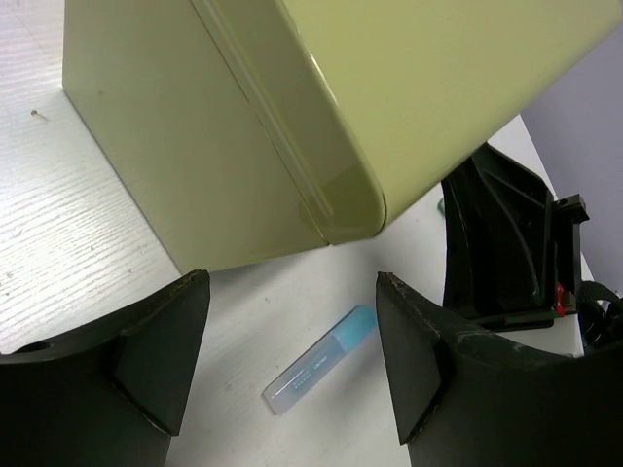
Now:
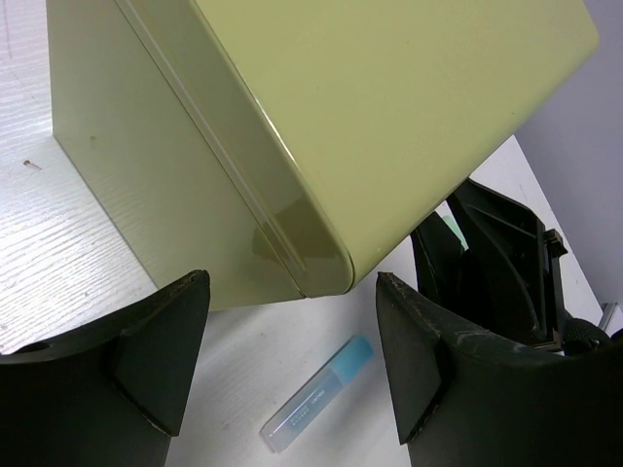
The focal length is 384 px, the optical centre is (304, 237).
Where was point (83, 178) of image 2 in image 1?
[90, 132]
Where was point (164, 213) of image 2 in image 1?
[175, 157]
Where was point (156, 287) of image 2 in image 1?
[162, 245]
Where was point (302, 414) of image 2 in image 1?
[304, 379]
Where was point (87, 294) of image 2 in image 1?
[92, 248]
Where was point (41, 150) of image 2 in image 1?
[48, 101]
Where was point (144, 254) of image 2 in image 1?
[151, 209]
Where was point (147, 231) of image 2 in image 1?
[156, 181]
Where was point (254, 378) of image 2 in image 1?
[257, 342]
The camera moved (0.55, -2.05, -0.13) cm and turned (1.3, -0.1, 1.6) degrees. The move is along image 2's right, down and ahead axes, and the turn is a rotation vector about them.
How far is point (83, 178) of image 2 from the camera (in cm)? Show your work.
Same point in image 1: (90, 132)
Lens distortion: small
Without the rotation = (90, 132) rotated by (-1.3, 0.1, -1.6) degrees = (89, 147)
Disparity in y = 147 - 178 = -31 px
Pixels from centre = 147 - 237 = -90 px
Depth = (focal length * move down - pixels from centre * move ahead) / disparity = (384 * (-2.05) - (-90) * (-0.13)) / (-31) = (-787.2 - 11.7) / (-31) = -798.9 / (-31) = 25.8 cm
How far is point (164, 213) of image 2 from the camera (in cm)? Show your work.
Same point in image 1: (175, 157)
Lens distortion: small
Without the rotation = (175, 157) rotated by (-1.3, 0.1, -1.6) degrees = (174, 170)
Disparity in y = 170 - 213 = -43 px
Pixels from centre = 170 - 237 = -67 px
Depth = (focal length * move down - pixels from centre * move ahead) / disparity = (384 * (-2.05) - (-67) * (-0.13)) / (-43) = (-787.2 - 8.71) / (-43) = -795.91 / (-43) = 18.5 cm
